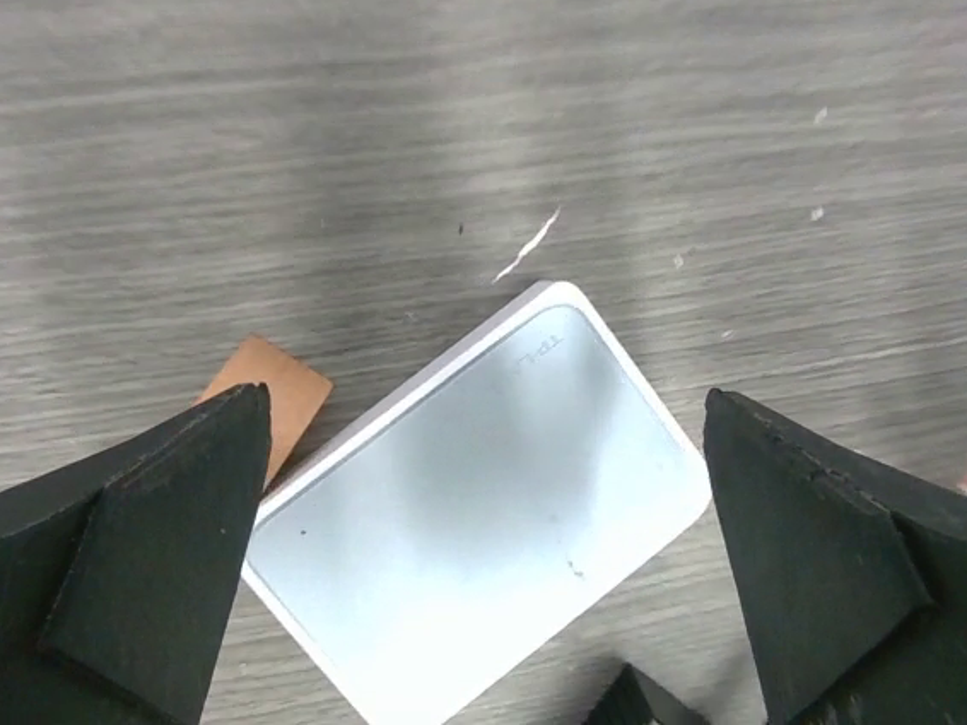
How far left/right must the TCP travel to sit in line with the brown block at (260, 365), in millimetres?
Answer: Left: 57 millimeters.
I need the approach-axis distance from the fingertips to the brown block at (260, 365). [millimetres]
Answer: Roughly 28 millimeters.
